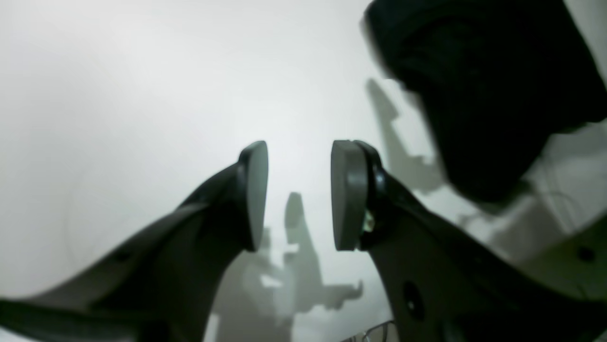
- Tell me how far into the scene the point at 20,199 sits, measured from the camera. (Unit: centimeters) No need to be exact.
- The z-distance from the camera to the point at 20,199 is 21 centimeters.
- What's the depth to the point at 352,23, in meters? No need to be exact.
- Seen from the camera, the point at 352,23 lies at a depth of 0.26 meters.
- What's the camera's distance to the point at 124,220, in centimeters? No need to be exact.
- The point at 124,220 is at a depth of 22 centimeters.
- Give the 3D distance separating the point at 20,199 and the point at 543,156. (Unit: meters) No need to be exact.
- Between the point at 20,199 and the point at 543,156, the distance is 0.52 meters.
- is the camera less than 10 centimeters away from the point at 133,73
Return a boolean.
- false
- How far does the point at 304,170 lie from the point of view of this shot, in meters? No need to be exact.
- The point at 304,170 sits 0.25 meters from the camera.
